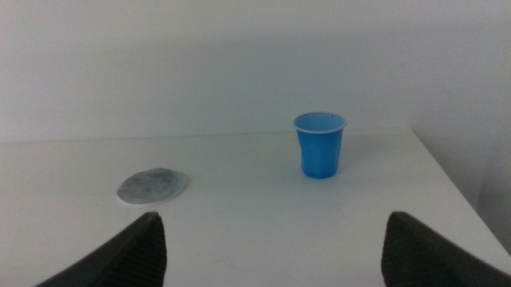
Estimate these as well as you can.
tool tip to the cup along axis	33.3 centimetres
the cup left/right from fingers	right 7.1 centimetres
